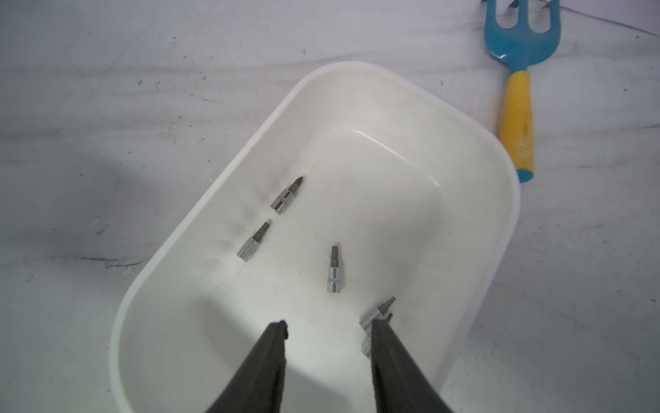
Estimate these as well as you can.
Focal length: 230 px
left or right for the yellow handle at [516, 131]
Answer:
right
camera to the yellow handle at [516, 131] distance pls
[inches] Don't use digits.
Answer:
eight inches
